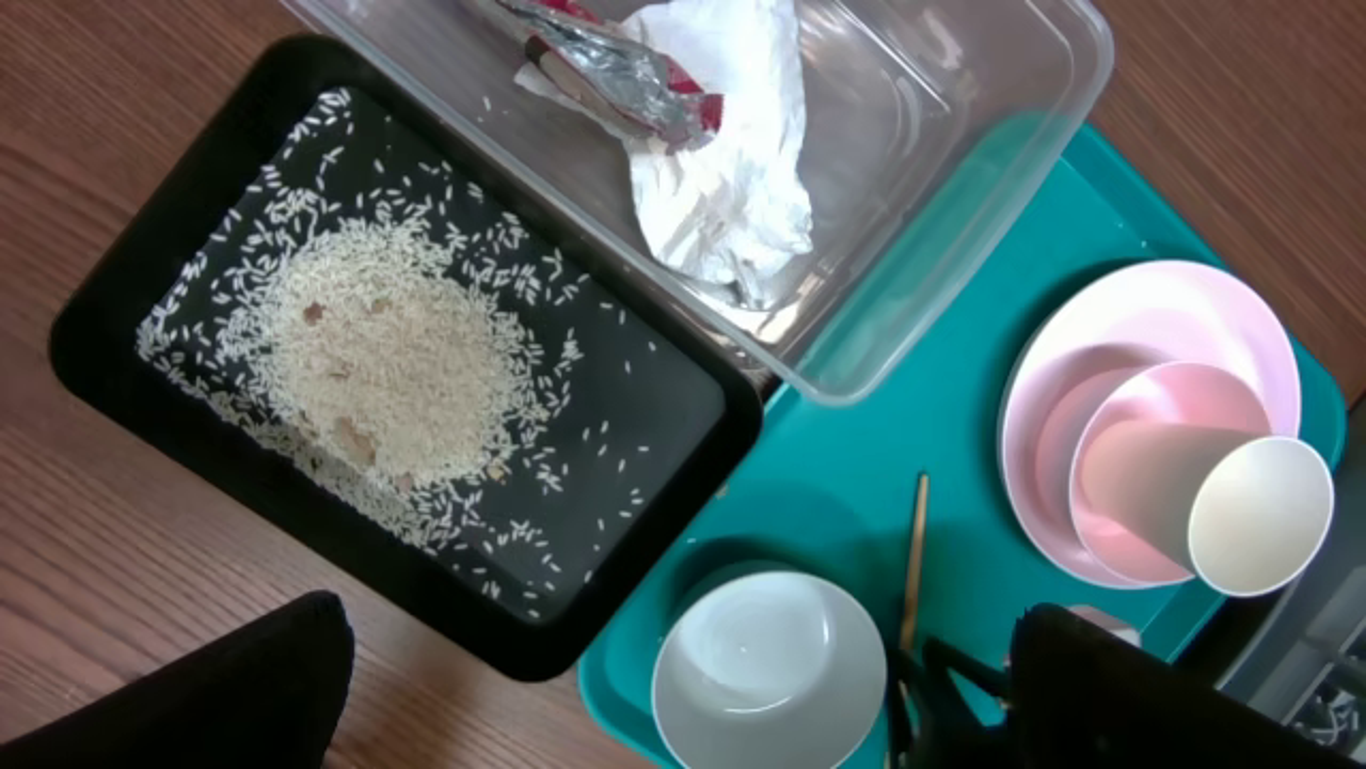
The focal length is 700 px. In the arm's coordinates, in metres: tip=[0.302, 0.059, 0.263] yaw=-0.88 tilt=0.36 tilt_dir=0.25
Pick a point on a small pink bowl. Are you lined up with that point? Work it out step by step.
Small pink bowl: pixel (1179, 394)
Spot straight below the gripper: (599, 385)
Gap right in the image ≈ 0.304 m
Gap up in the image ≈ -0.003 m
Image right, in the arm's axes = (cos(yaw), sin(yaw)) = (cos(-0.88), sin(-0.88)) = (0.637, -0.771)
Image up, in the arm's axes = (-sin(yaw), cos(yaw)) = (0.771, 0.637)
Move = gap right × image right + gap up × image up = 0.304 × (0.637, -0.771) + (-0.003) × (0.771, 0.637) = (0.191, -0.236) m
New position = tip + move = (0.302, 0.059) + (0.191, -0.236) = (0.493, -0.177) m
Distance to move = √(0.191² + (-0.236)²) = 0.304 m
Lined up (within 0.02 m)? 0.304 ≥ 0.02, so no
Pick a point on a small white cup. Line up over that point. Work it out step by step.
Small white cup: pixel (771, 665)
Spot straight below the gripper: (599, 385)
Gap right in the image ≈ 0.095 m
Gap up in the image ≈ -0.159 m
Image right, in the arm's axes = (cos(yaw), sin(yaw)) = (cos(-0.88), sin(-0.88)) = (0.637, -0.771)
Image up, in the arm's axes = (-sin(yaw), cos(yaw)) = (0.771, 0.637)
Move = gap right × image right + gap up × image up = 0.095 × (0.637, -0.771) + (-0.159) × (0.771, 0.637) = (-0.062, -0.175) m
New position = tip + move = (0.302, 0.059) + (-0.062, -0.175) = (0.240, -0.116) m
Distance to move = √((-0.062)² + (-0.175)²) = 0.186 m
Already lined up (within 0.02 m)? 0.186 ≥ 0.02, so no
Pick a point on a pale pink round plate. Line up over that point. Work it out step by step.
Pale pink round plate: pixel (1168, 310)
Spot straight below the gripper: (599, 385)
Gap right in the image ≈ 0.319 m
Gap up in the image ≈ 0.040 m
Image right, in the arm's axes = (cos(yaw), sin(yaw)) = (cos(-0.88), sin(-0.88)) = (0.637, -0.771)
Image up, in the arm's axes = (-sin(yaw), cos(yaw)) = (0.771, 0.637)
Move = gap right × image right + gap up × image up = 0.319 × (0.637, -0.771) + 0.040 × (0.771, 0.637) = (0.234, -0.220) m
New position = tip + move = (0.302, 0.059) + (0.234, -0.220) = (0.536, -0.161) m
Distance to move = √(0.234² + (-0.220)²) = 0.321 m
Already lined up (within 0.02 m)? 0.321 ≥ 0.02, so no
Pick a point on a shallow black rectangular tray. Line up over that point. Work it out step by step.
Shallow black rectangular tray: pixel (310, 65)
Spot straight below the gripper: (599, 385)
Gap right in the image ≈ -0.131 m
Gap up in the image ≈ 0.150 m
Image right, in the arm's axes = (cos(yaw), sin(yaw)) = (cos(-0.88), sin(-0.88)) = (0.637, -0.771)
Image up, in the arm's axes = (-sin(yaw), cos(yaw)) = (0.771, 0.637)
Move = gap right × image right + gap up × image up = -0.131 × (0.637, -0.771) + 0.150 × (0.771, 0.637) = (0.032, 0.197) m
New position = tip + move = (0.302, 0.059) + (0.032, 0.197) = (0.334, 0.256) m
Distance to move = √(0.032² + 0.197²) = 0.200 m
Already lined up (within 0.02 m)? 0.200 ≥ 0.02, so no
